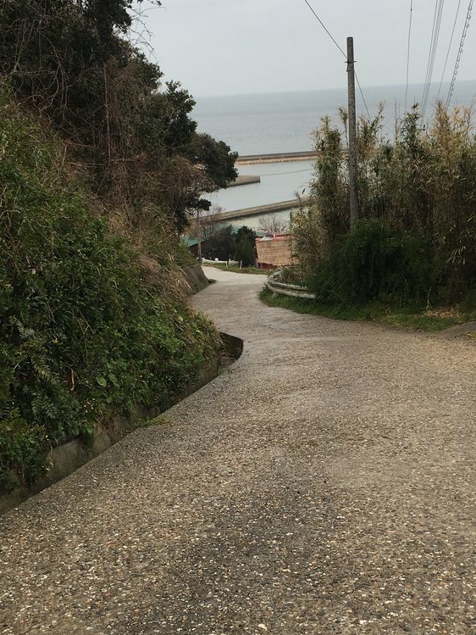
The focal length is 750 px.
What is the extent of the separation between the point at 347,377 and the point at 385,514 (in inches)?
183

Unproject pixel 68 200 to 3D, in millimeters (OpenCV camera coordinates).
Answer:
(-1600, -1106, 7153)

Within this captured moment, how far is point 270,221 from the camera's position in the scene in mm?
78123

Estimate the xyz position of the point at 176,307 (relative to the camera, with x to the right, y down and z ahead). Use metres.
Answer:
(-0.76, -0.13, 9.38)

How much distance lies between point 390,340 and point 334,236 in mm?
7831

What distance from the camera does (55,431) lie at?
5.74 meters

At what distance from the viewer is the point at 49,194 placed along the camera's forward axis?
6.83 metres

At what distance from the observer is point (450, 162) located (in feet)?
47.0

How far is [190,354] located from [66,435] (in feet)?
10.4

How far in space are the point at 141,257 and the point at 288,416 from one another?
295cm

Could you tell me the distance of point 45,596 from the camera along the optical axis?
3.89 meters

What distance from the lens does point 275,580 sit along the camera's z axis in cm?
389

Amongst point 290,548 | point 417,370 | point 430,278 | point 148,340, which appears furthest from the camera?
point 430,278

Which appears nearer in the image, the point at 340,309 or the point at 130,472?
the point at 130,472

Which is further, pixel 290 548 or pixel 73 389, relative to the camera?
pixel 73 389

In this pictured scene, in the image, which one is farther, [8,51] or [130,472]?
[8,51]

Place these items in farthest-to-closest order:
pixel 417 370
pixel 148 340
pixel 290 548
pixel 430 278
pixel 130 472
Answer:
pixel 430 278
pixel 417 370
pixel 148 340
pixel 130 472
pixel 290 548

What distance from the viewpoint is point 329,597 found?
12.0 ft

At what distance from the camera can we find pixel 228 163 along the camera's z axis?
123ft

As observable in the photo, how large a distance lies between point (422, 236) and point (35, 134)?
9.62m

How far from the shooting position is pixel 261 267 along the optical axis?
54306 mm

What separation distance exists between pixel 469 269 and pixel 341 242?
5005 mm

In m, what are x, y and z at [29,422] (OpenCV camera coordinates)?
(-1.50, 0.76, 5.48)
